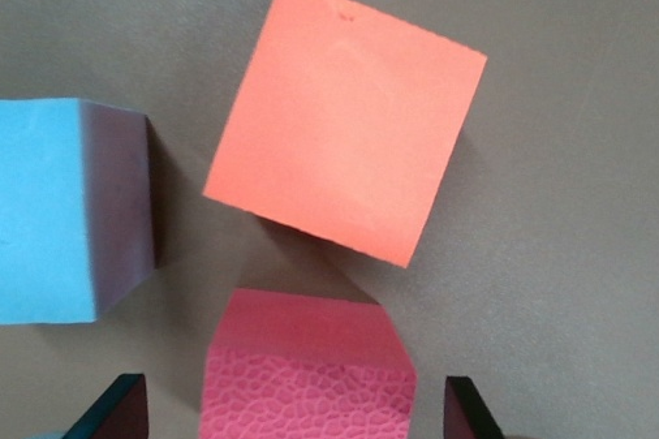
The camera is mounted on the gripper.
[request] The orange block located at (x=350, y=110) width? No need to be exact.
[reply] Probably around 6cm.
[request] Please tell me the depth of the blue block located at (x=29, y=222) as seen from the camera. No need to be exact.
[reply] Roughly 13cm.
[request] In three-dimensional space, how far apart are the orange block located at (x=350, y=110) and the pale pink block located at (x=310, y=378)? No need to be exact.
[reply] I'd say 7cm.
